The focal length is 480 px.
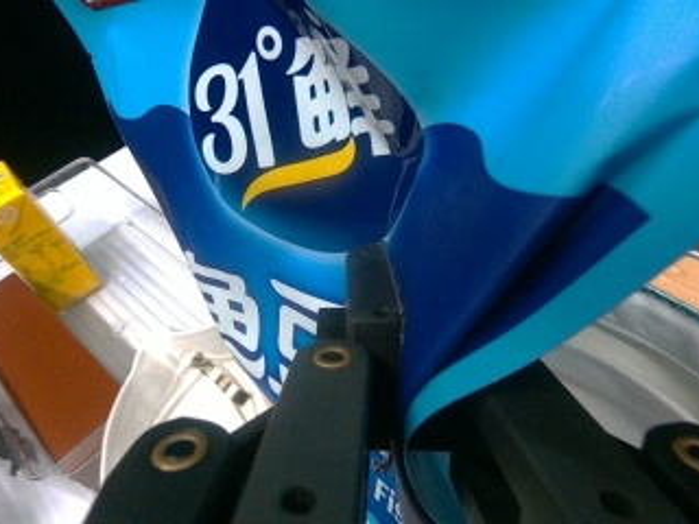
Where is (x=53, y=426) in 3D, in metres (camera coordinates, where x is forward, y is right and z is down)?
(0.260, -0.165, 0.092)

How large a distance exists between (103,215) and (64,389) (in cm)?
26.1

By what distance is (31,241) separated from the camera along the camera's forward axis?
1.152 feet

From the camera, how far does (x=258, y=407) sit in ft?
0.83

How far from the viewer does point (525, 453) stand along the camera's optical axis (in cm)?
5.6

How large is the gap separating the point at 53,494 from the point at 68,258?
0.17 meters

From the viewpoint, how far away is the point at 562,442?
0.06m

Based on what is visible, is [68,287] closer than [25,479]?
No

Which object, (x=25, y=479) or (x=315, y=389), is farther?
(x=25, y=479)

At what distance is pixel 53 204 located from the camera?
1.674ft

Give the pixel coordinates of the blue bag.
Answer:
(490, 140)

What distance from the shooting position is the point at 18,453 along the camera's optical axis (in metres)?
0.28

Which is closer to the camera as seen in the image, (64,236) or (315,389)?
(315,389)

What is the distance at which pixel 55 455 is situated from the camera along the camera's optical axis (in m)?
0.25

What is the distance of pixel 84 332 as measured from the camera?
0.38 m

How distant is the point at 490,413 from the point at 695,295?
0.37 meters

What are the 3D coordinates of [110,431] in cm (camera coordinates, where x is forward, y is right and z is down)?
(21.9, -11.2, 8.0)

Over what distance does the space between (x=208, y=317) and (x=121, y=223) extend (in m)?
0.17
